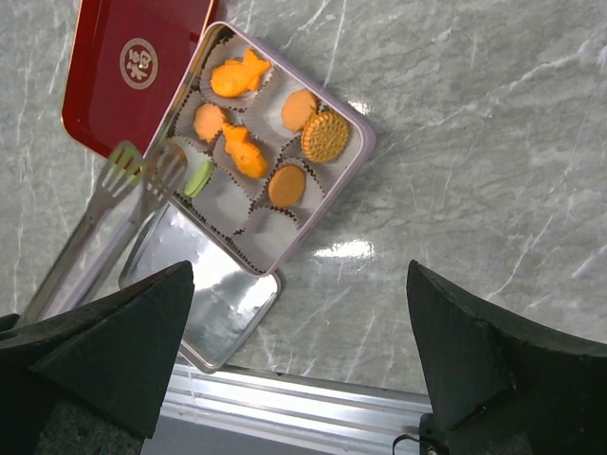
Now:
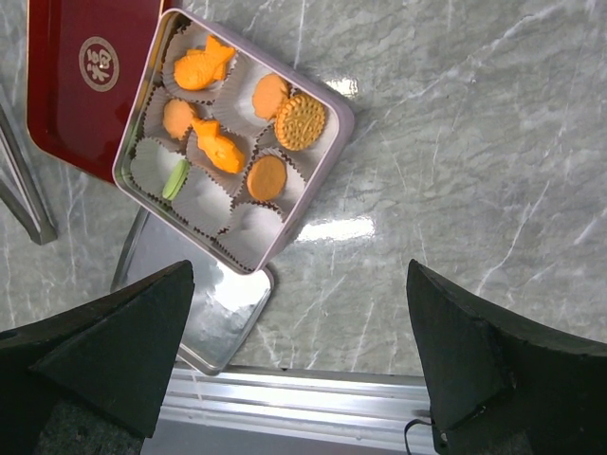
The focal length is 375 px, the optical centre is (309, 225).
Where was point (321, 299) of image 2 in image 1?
[325, 307]
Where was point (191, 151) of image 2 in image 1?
[217, 153]
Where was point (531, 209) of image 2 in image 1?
[533, 240]
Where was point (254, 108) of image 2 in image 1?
[282, 120]
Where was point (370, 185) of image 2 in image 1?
[383, 203]
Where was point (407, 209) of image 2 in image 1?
[416, 229]
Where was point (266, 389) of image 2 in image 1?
[260, 391]
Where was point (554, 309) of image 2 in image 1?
hidden
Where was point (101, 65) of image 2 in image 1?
[141, 65]
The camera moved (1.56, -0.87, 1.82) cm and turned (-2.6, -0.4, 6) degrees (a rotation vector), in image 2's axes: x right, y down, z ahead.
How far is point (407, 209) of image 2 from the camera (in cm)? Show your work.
In image 1: (416, 229)
Lens distortion: small
Without the rotation = (416, 229) rotated by (2.6, 0.4, -6) degrees = (418, 201)
Shift in x = 418 - 407 = 11 px
Pixels from centre = 418 - 309 = 109 px
Depth = (focal length × move right - pixels from centre × move ahead) / shift = (375 × 1.56 - 109 × 1.82) / 11 = (585 - 198.38) / 11 = 386.62 / 11 = 35.1 cm
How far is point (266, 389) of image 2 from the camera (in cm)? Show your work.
In image 1: (260, 391)
Lens distortion: small
Without the rotation = (260, 391) rotated by (2.6, 0.4, -6) degrees = (280, 375)
Shift in x = 280 - 266 = 14 px
Pixels from centre = 280 - 309 = -29 px
Depth = (focal length × move right - pixels from centre × move ahead) / shift = (375 × 1.56 - (-29) × 1.82) / 14 = (585 - (-52.78)) / 14 = 637.78 / 14 = 45.6 cm
